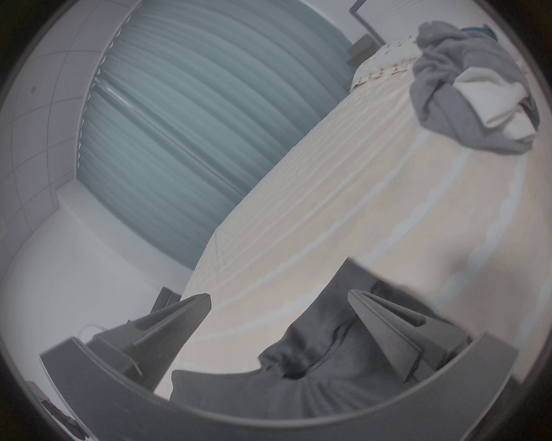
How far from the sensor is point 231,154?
3.975ft

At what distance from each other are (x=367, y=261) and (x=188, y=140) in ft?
5.041

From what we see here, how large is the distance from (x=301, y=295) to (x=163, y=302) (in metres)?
2.235

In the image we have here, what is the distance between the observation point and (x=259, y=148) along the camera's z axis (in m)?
1.190

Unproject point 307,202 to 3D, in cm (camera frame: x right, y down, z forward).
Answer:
(6.8, -3.9, 31.1)

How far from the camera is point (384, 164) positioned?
0.187 meters

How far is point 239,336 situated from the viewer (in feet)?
0.661

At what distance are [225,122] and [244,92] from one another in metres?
0.291

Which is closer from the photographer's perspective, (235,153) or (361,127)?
(361,127)

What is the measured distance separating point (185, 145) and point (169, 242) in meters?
1.316

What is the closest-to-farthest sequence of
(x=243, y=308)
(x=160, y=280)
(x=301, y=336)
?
(x=301, y=336)
(x=243, y=308)
(x=160, y=280)

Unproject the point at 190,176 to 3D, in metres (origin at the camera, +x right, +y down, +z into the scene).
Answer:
(-0.829, -0.434, 1.303)

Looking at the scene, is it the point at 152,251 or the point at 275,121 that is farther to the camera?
the point at 152,251

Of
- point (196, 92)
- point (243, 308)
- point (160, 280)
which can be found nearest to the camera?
point (243, 308)

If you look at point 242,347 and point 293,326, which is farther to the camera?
point 242,347

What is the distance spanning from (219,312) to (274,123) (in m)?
1.286

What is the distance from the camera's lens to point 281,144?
1.172 meters

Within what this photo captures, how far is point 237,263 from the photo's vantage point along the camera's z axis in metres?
0.410

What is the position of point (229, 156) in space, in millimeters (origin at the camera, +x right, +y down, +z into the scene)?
(-401, -570, 1219)

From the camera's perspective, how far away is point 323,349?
0.100 meters

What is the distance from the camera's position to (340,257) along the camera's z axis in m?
0.163

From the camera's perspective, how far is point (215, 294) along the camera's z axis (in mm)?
400

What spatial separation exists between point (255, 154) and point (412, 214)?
1272mm
